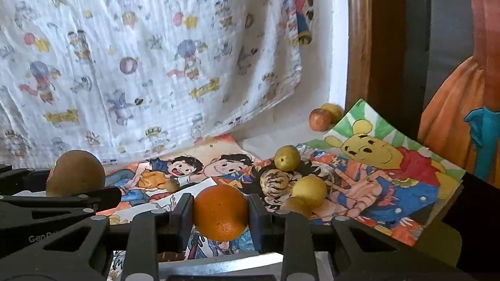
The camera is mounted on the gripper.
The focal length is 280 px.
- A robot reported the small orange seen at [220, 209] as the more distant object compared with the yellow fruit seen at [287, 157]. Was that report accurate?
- No
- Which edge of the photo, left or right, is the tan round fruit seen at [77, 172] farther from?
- Right
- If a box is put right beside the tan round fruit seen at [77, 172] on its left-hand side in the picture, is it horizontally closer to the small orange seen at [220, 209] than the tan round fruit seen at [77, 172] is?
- No
